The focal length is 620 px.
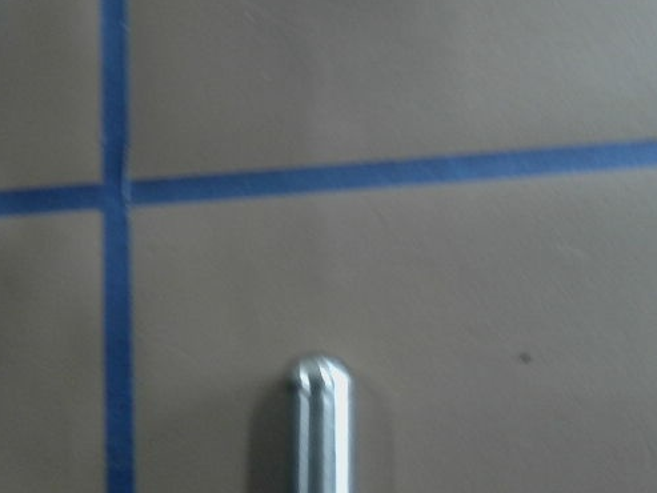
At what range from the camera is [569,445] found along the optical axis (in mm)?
199

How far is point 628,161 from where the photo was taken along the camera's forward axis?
21.2 cm

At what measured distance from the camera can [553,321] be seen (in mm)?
205

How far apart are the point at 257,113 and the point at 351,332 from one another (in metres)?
0.084

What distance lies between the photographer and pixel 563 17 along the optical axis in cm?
22.2

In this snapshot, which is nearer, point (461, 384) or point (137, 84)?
point (461, 384)

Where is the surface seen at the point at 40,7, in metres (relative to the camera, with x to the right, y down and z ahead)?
(-0.108, -0.089, 0.232)

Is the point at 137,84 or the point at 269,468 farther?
the point at 137,84

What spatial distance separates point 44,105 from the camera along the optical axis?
0.226m

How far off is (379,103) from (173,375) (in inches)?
4.64

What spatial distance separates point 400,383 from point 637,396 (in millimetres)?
77

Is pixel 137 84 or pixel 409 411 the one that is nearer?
pixel 409 411

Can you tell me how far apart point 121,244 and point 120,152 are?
3.3cm

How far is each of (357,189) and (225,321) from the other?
64 mm

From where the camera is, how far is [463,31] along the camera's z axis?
22.3cm

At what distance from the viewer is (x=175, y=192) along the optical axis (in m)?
0.218

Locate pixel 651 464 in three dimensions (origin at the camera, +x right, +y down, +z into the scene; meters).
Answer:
(0.103, 0.070, 0.197)

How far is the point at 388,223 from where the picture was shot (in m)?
0.213

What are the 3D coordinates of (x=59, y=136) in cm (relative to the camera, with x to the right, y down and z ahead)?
(-9.7, -4.0, 22.4)

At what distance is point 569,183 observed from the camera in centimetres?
21.2

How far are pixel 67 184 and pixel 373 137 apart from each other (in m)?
0.110
